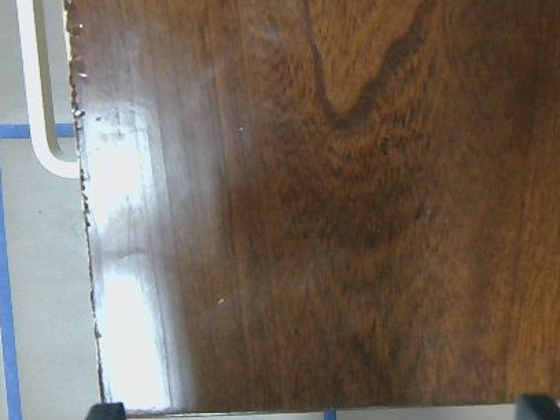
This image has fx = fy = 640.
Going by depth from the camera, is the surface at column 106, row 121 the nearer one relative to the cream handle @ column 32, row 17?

Yes

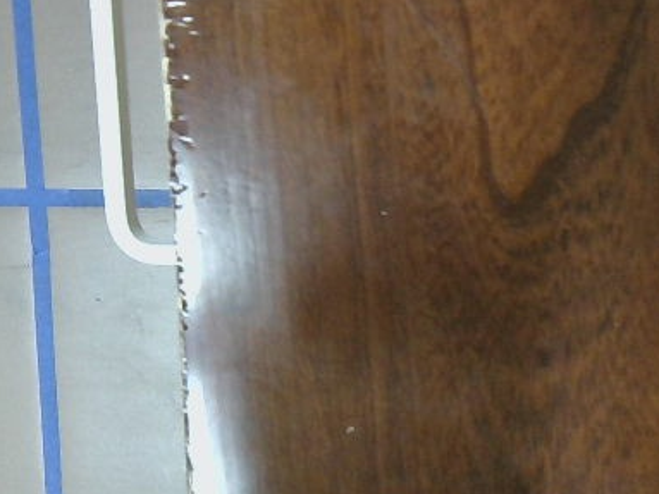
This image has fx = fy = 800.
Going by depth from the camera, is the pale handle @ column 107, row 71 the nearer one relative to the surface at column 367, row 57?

No

